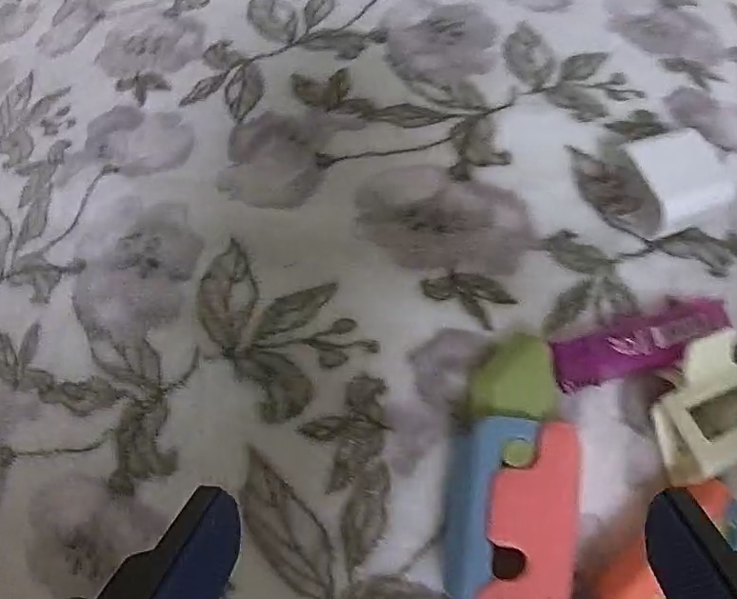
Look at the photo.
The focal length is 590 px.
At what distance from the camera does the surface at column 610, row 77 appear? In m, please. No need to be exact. 0.27 m
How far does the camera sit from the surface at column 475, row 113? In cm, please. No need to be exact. 27 cm
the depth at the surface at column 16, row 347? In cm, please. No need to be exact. 23 cm
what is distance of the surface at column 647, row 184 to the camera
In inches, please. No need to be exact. 9 in
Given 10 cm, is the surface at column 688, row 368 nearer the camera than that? No
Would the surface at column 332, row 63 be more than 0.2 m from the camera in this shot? Yes
